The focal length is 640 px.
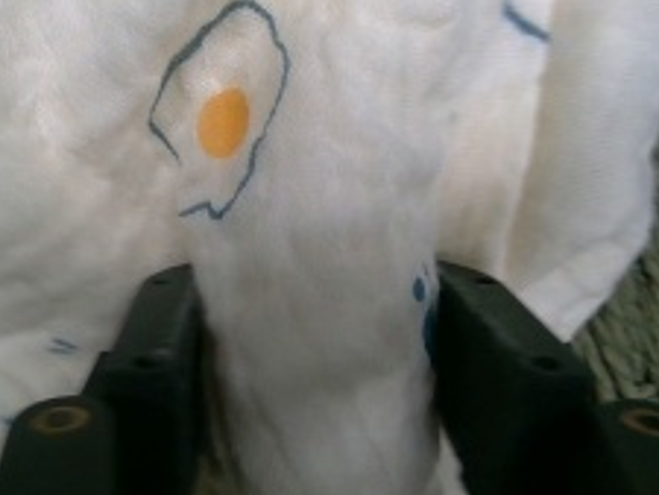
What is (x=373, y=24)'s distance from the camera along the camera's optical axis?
0.286ft

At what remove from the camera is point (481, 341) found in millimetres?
81

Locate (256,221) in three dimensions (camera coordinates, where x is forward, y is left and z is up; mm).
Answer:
(86, 10, 4)

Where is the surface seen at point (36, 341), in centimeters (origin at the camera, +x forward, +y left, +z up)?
(8.9, 4.3, -1.4)

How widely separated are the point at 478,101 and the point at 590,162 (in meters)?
0.019

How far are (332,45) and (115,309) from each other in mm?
48

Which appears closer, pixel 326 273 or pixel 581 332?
pixel 326 273

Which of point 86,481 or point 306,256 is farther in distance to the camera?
point 306,256

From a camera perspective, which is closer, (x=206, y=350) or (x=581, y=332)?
(x=206, y=350)

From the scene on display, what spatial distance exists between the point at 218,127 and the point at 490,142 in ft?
0.130

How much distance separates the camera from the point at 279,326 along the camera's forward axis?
8.6cm

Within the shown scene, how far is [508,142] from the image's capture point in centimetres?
9.7

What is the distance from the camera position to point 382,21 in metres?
0.087

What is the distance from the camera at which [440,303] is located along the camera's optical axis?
0.093m

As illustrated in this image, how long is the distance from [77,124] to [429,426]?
6.5cm

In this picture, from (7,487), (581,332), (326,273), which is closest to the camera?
(7,487)

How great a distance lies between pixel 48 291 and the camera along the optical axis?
0.088m

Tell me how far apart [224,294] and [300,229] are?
1.4 cm

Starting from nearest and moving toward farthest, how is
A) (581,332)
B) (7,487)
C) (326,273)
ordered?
(7,487) < (326,273) < (581,332)

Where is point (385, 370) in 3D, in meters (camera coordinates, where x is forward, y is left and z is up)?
(0.087, -0.007, -0.017)

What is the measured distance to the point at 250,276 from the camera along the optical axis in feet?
0.284

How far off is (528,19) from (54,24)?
0.217ft

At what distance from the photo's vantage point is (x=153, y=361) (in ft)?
0.231
